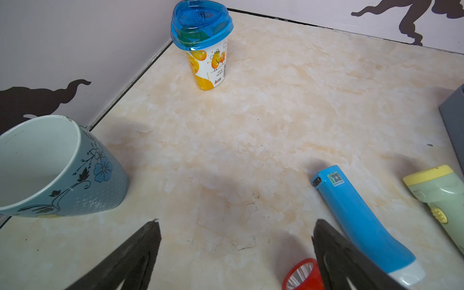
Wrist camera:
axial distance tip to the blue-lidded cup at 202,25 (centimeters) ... 20.9
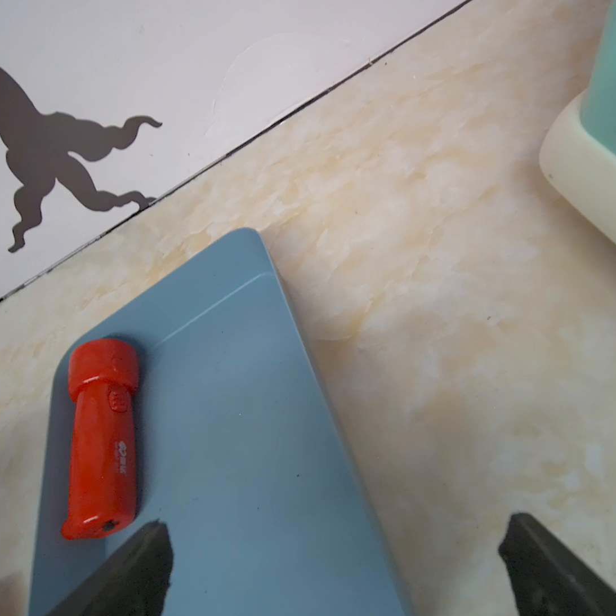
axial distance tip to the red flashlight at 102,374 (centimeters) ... 16.4
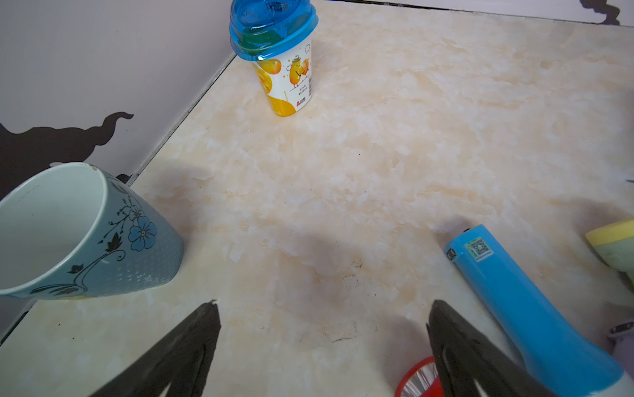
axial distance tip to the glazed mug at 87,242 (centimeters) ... 4.1
